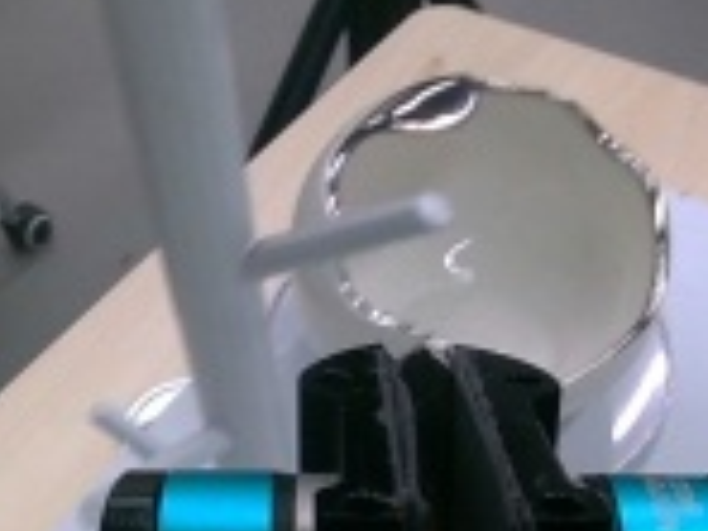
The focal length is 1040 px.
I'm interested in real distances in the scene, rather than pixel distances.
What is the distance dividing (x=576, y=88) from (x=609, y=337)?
26.1 cm

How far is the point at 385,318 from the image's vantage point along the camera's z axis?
1.097ft

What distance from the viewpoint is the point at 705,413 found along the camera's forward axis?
0.416 m

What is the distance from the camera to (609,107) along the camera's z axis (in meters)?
0.588

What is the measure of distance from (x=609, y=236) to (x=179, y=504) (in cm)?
32.7

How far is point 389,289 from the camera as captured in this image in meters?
0.369

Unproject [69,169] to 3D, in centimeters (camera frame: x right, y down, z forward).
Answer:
(-41.3, -13.6, 151.1)

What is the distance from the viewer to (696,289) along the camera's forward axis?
46.5 centimetres

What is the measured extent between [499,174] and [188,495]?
0.330 meters

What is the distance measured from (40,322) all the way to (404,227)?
1.188 m

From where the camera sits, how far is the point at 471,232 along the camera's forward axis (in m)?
0.412

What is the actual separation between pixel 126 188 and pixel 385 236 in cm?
133.7

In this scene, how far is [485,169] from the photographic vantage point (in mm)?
400

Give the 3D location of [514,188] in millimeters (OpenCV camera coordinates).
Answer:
(61, -28, 408)

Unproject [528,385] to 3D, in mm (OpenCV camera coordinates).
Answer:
(18, 13, 108)

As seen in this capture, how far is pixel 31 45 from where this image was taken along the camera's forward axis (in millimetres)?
1736

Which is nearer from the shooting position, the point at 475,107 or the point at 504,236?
the point at 475,107

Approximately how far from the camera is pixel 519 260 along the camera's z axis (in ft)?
1.351

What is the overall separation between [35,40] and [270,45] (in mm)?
391
